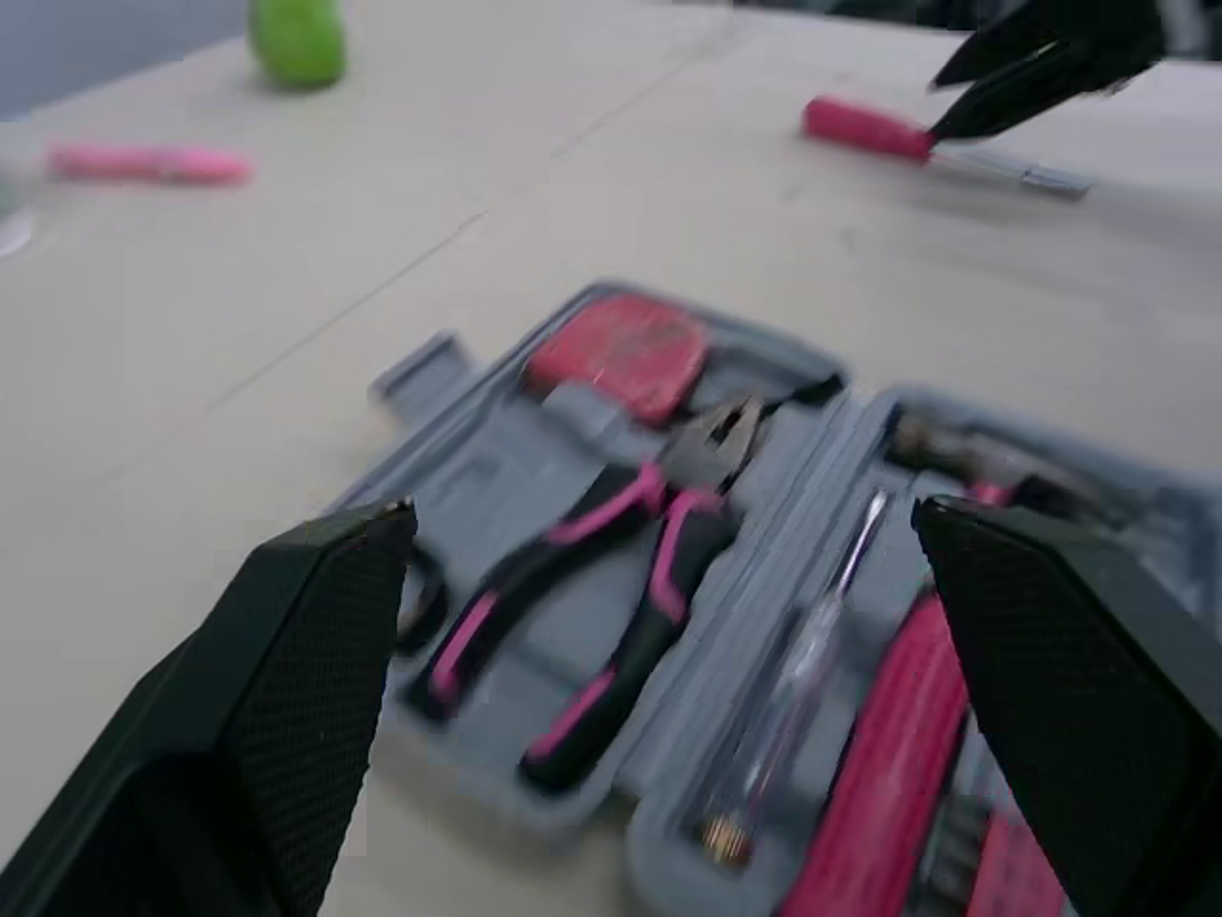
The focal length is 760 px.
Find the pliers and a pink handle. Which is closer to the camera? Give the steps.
Pliers: at (680, 488), depth ≈ 24.6 cm
Pink handle: at (837, 123), depth ≈ 47.3 cm
Comparison: 24.6 < 47.3
Closer to the camera: pliers
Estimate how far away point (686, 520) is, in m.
0.230
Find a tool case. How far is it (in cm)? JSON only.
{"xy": [493, 459], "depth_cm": 26.7}
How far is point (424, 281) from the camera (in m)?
0.381
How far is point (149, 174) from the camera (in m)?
0.484
